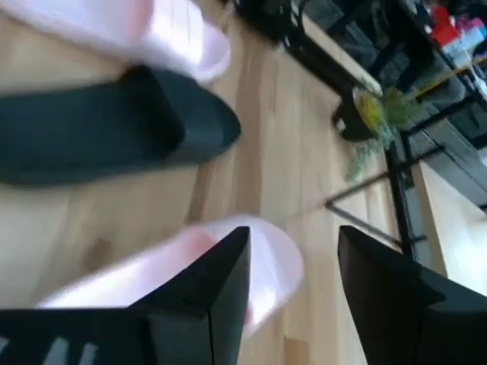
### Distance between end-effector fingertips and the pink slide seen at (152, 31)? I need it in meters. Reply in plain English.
The straight-line distance between the gripper tips and the pink slide seen at (152, 31) is 0.292 m.

